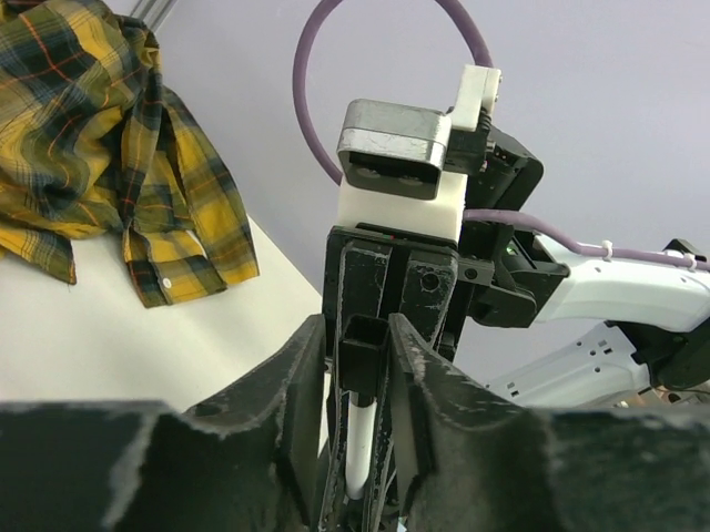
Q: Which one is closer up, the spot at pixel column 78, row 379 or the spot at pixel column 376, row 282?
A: The spot at pixel column 376, row 282 is the nearer one.
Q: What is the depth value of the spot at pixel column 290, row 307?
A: Approximately 66.0 cm.
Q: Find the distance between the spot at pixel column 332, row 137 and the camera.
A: Around 74.9 cm.
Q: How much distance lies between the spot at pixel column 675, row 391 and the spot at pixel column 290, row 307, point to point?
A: My estimate is 48.8 cm.
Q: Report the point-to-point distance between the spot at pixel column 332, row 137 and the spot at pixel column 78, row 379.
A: 53.9 cm
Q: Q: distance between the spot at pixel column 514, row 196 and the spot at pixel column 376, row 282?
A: I get 13.2 cm.
